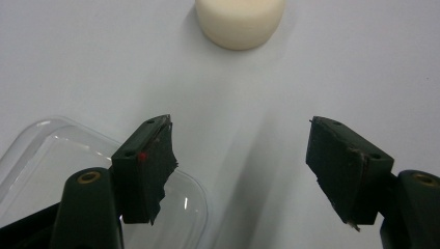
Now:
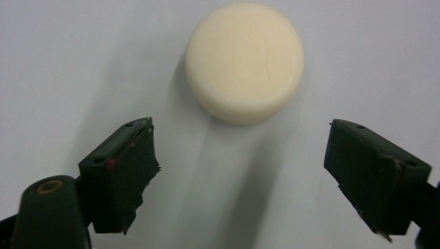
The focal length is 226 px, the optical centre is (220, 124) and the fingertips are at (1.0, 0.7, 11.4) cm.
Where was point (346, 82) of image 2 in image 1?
[326, 26]
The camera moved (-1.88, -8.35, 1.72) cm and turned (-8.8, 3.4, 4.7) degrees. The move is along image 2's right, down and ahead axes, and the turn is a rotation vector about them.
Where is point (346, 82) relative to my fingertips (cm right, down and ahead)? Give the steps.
In image 1: (326, 26)
Lens distortion: small
Without the rotation = (326, 26) rotated by (8.8, -3.4, -4.7) degrees = (308, -24)
Parallax in y = -24 - 82 = -106 px
Pixels from centre = -24 - 124 = -148 px
Depth = (focal length * move down - pixels from centre * move ahead) / parallax = (226 * (-8.35) - (-148) * 1.72) / (-106) = (-1887.1 - (-254.56)) / (-106) = -1632.54 / (-106) = 15.4 cm
Right of the camera = (x - centre x) * depth / focal length = (346 - 220) * 15.4 / 226 = 8.6 cm
Down from the camera = (y - centre y) * depth / focal length = (82 - 124) * 15.4 / 226 = -2.9 cm
From the fingertips = (right, down, depth) - fingertips = (8.6, -2.9, 15.4) - (1.0, 0.7, 11.4) = (7.6, -3.6, 4.0) cm
Would closing now pinch that exact spot? no
